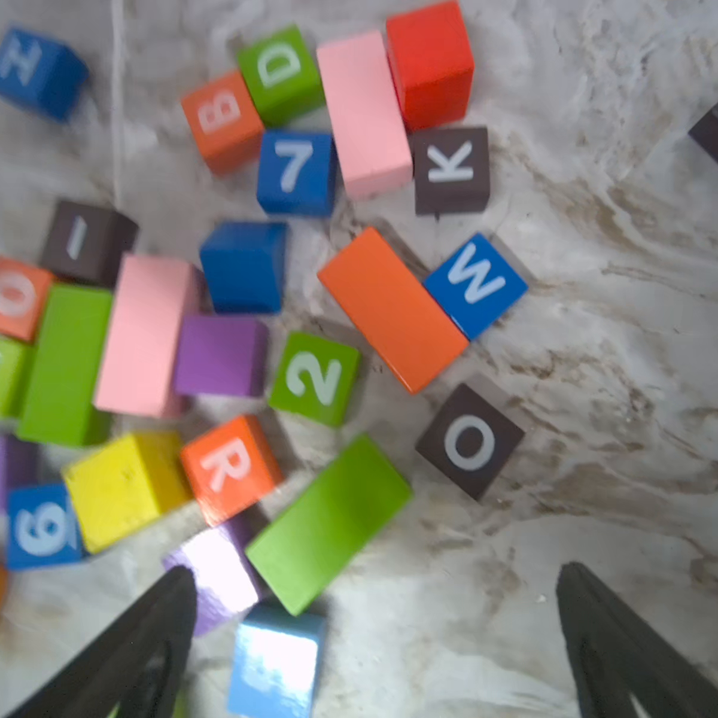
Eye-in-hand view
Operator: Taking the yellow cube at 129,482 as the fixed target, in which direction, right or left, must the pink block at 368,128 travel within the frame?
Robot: Left.
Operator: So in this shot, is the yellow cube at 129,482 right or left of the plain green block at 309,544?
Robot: Left.
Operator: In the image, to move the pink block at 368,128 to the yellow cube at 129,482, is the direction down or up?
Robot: Down.
